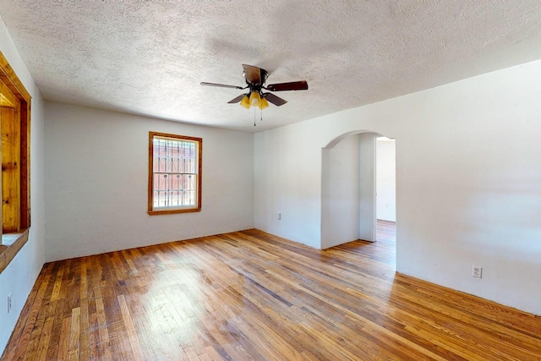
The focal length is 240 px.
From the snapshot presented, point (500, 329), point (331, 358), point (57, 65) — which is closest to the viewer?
point (331, 358)

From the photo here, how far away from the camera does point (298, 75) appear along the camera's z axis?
2.64 meters

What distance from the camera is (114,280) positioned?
9.88 feet

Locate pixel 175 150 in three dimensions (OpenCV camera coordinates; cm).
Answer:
(-196, -61, 494)

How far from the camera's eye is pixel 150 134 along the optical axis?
451 centimetres

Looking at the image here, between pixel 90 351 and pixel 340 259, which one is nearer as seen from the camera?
pixel 90 351

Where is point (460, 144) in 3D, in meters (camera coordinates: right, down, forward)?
(2.19, -0.41, 2.77)

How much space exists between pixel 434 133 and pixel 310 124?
2.08 metres

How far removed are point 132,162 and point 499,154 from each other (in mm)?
5227

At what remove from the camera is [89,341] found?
1897 millimetres

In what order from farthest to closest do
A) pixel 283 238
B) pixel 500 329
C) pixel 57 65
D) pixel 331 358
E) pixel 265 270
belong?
1. pixel 283 238
2. pixel 265 270
3. pixel 57 65
4. pixel 500 329
5. pixel 331 358

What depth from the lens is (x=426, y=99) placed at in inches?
119

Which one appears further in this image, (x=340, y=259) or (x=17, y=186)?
(x=340, y=259)

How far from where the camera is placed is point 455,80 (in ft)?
9.01

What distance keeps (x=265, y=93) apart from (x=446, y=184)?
93.9 inches

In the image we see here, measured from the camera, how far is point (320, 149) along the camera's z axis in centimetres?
436

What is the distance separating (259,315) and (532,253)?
270 cm

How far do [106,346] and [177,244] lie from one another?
112 inches

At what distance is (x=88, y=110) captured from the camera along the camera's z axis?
12.9 ft

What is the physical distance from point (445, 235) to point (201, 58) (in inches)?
131

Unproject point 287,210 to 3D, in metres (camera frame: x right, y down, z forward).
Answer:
(0.37, 0.64, 5.07)

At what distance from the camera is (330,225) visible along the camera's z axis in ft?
14.9
